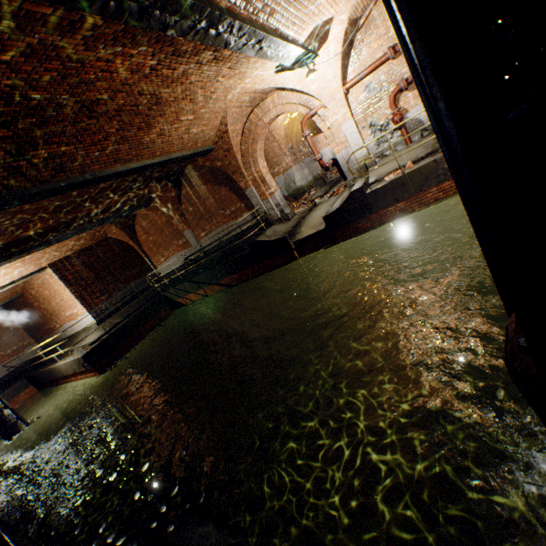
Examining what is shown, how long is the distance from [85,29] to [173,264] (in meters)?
15.2

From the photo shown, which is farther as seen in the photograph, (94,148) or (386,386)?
(386,386)

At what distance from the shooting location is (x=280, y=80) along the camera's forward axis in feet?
30.4

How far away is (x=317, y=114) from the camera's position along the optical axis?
10516mm

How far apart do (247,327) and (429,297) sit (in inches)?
337

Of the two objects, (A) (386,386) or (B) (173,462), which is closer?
(A) (386,386)

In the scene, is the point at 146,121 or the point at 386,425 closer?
the point at 146,121

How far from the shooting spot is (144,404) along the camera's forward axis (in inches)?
536

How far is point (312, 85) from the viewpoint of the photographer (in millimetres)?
9543

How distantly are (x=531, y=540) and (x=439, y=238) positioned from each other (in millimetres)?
8297

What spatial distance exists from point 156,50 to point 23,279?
13903mm

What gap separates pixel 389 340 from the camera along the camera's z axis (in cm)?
1000

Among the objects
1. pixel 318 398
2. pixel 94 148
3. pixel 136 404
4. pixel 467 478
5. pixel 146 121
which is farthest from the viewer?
pixel 136 404

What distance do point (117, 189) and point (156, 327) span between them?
25.3 feet

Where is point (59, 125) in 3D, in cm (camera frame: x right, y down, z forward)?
(-402, -278, 523)

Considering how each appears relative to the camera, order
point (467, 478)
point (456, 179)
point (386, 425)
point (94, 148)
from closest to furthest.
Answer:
point (456, 179)
point (467, 478)
point (94, 148)
point (386, 425)

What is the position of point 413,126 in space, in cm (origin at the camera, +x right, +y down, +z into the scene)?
(480, -501, 955)

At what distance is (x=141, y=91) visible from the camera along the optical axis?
5778 mm

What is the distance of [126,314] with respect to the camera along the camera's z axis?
50.6 ft

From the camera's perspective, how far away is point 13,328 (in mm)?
19895

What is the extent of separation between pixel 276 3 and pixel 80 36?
3696 millimetres

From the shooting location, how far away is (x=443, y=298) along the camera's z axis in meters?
9.58

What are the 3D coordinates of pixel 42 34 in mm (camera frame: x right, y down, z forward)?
(-2712, -2806, 3256)
